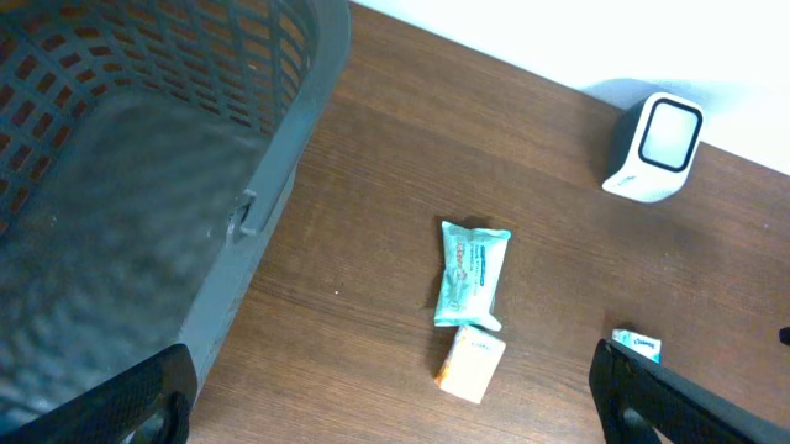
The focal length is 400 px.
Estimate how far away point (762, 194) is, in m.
0.622
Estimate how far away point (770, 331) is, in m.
0.570
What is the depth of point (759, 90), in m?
0.506
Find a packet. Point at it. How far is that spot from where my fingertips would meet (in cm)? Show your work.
Where the fingertips would meet: at (391, 365), depth ≈ 9.5 cm
Packet: at (475, 247), depth ≈ 49.0 cm
Forward = object depth - fingertip depth = 49.0 - 9.5 = 39.5 cm
Right of the fingertips ≈ 9.8 cm
Down from the fingertips ≈ -0.5 cm
Total distance = sqrt(forward^2 + right^2 + down^2) = sqrt(39.5^2 + 9.8^2 + (-0.5)^2) = 40.7 cm
